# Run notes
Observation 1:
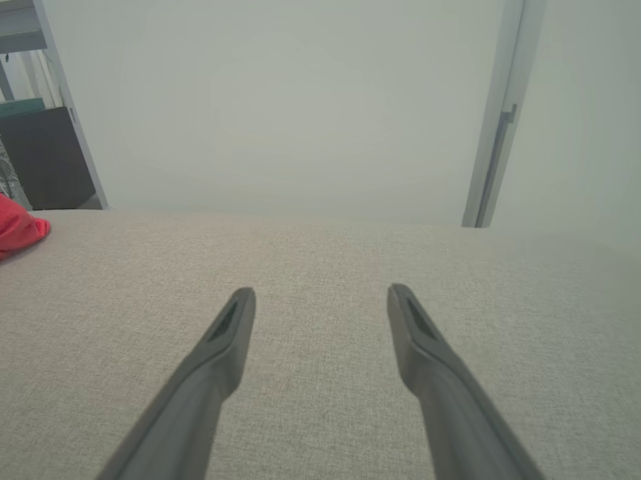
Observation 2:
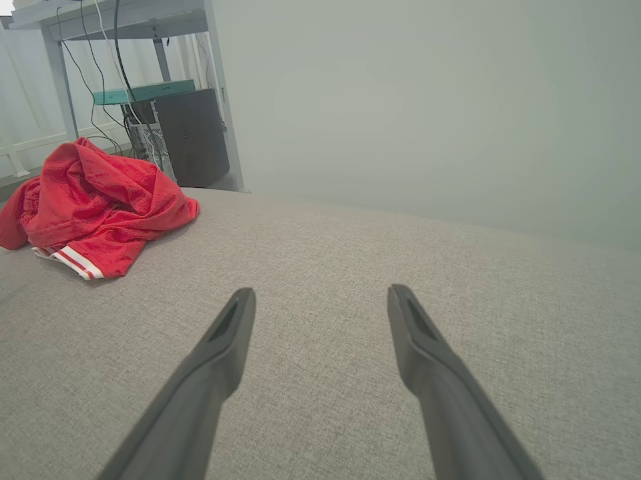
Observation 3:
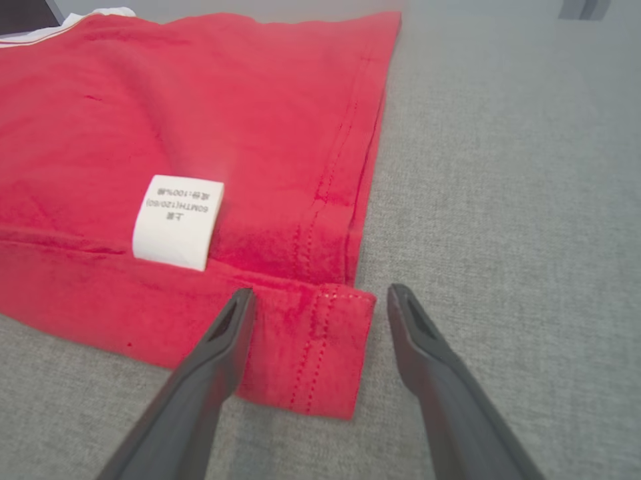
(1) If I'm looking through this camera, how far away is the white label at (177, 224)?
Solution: roughly 10.9 cm
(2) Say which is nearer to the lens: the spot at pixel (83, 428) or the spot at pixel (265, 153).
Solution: the spot at pixel (83, 428)
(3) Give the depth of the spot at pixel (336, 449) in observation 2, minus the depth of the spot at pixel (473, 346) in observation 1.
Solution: -8.7 cm
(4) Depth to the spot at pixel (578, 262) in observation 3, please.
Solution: roughly 11.9 cm
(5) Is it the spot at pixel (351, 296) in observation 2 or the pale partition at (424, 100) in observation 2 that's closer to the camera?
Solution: the spot at pixel (351, 296) in observation 2
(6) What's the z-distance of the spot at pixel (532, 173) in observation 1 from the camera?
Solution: roughly 71.1 cm
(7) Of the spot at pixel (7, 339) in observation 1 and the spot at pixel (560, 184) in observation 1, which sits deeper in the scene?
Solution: the spot at pixel (560, 184) in observation 1
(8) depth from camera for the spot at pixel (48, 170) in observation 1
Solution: roughly 155.6 cm
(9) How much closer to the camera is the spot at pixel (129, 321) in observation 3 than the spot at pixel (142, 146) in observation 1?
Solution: 74.0 cm
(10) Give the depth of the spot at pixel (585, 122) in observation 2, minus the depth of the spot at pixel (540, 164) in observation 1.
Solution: -15.0 cm
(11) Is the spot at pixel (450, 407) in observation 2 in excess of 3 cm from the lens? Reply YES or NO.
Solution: YES
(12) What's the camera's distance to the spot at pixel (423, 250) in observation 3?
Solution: roughly 12.7 cm
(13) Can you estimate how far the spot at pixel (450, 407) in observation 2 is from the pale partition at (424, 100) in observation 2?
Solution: roughly 69.1 cm
